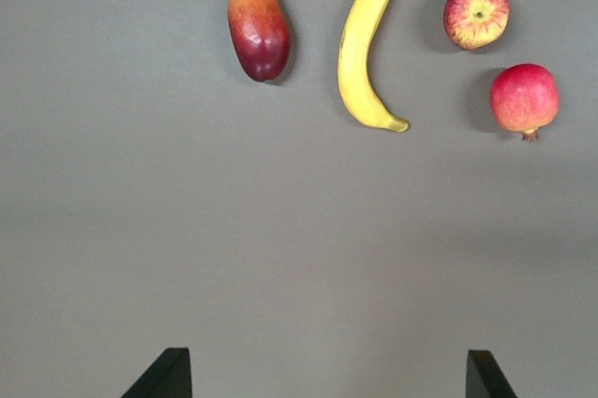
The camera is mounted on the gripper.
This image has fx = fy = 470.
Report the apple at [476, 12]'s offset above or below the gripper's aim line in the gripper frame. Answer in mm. 231 up
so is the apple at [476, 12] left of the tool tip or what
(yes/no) no
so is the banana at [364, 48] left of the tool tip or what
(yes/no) no
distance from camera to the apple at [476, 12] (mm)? 501
